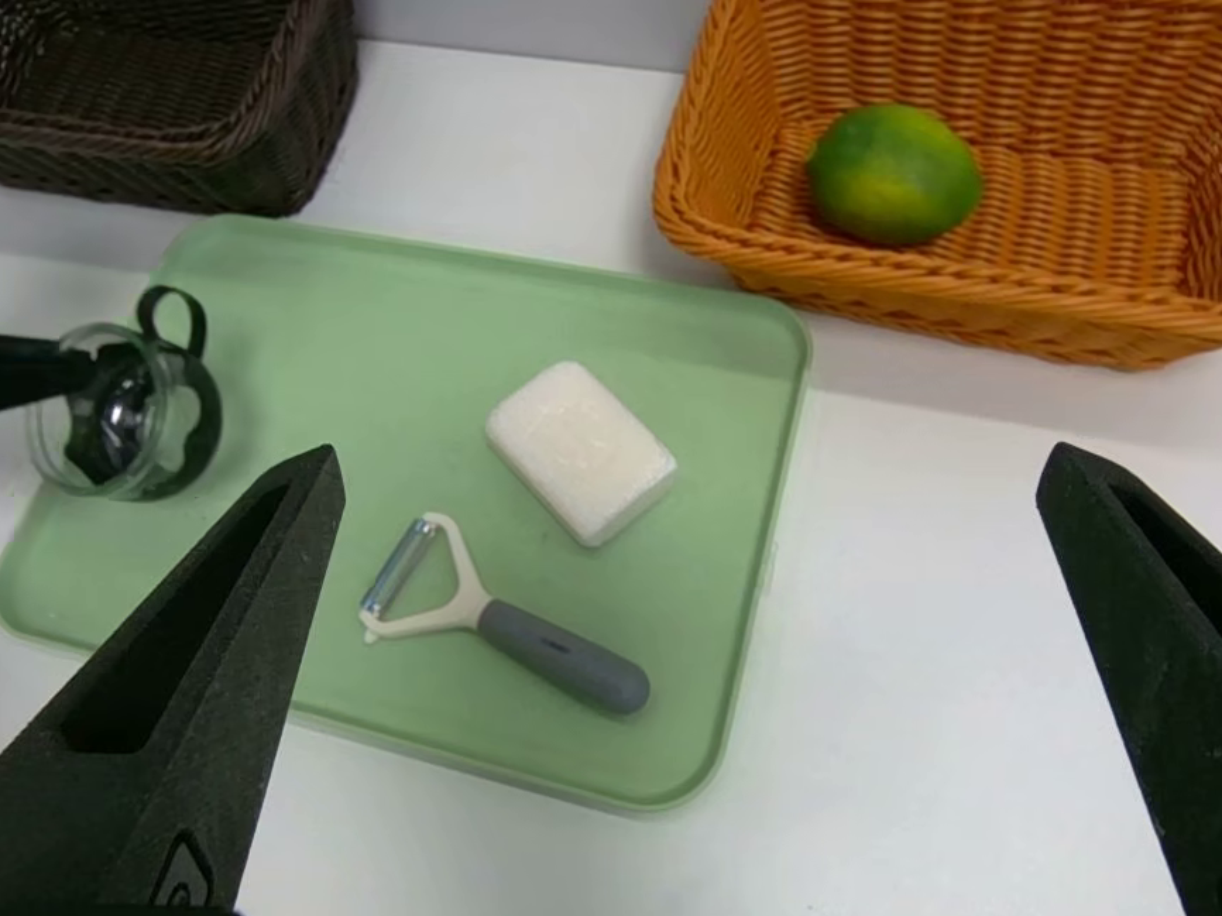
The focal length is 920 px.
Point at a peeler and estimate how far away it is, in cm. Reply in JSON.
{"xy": [579, 665], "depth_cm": 40.5}
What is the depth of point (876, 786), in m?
0.393
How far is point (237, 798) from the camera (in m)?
0.083
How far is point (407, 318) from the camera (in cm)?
51.5
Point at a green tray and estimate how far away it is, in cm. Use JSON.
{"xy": [378, 333], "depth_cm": 51.3}
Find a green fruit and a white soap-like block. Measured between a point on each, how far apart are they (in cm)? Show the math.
Green fruit: at (892, 167), depth ~ 43.2 cm
White soap-like block: at (591, 460), depth ~ 44.0 cm
Gap in the image plane ~ 19.9 cm
Depth gap = 44.0 - 43.2 = 0.8 cm
Total distance = sqrt(gap in the image plane**2 + depth gap**2) = sqrt(19.9**2 + 0.8**2) = 19.9 cm
